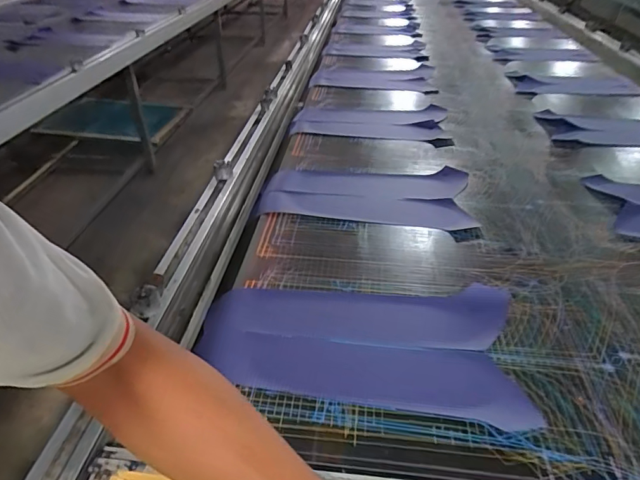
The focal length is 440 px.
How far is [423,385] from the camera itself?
57.1cm

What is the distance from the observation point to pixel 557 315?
66.3 centimetres

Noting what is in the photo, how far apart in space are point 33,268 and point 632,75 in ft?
6.709

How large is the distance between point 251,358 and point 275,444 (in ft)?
1.032

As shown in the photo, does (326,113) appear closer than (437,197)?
No

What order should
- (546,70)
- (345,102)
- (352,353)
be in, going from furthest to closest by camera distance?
(546,70), (345,102), (352,353)

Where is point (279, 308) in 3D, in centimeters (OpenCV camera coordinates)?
(-6.2, 10.3, 66.3)

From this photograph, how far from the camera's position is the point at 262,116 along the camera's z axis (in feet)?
4.335

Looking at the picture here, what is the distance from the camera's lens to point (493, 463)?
48.6 centimetres

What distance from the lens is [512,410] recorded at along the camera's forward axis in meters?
0.533

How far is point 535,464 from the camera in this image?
0.485 metres

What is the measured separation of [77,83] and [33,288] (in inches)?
71.35

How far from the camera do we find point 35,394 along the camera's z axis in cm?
139.4

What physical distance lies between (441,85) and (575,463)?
55.15 inches

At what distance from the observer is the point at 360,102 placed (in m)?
1.487

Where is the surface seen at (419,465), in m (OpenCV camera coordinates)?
(0.109, 0.248, 0.483)

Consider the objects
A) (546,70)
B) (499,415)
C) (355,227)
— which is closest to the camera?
(499,415)

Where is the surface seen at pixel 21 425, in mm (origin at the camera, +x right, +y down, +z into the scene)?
(-928, 575, 1362)

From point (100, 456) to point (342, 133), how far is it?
995mm

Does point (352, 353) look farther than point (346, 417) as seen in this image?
Yes

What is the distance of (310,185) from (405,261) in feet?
1.052

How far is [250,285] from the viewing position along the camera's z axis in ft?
2.375
